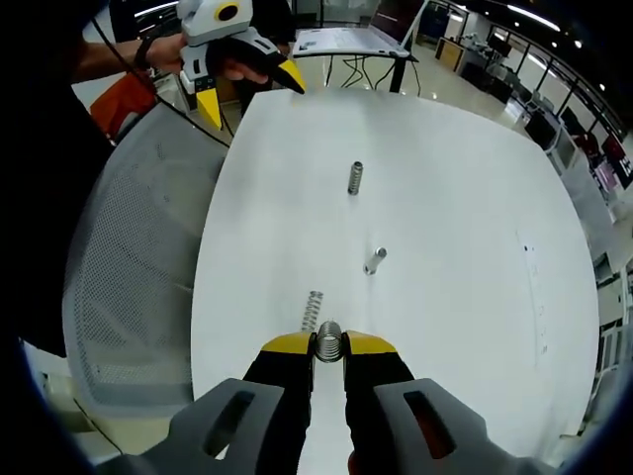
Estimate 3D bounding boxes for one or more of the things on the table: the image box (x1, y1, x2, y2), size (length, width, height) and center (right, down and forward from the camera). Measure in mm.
1. metal cylinder: [364, 247, 387, 275], [12, 12, 59], [63, 29, 227] mm

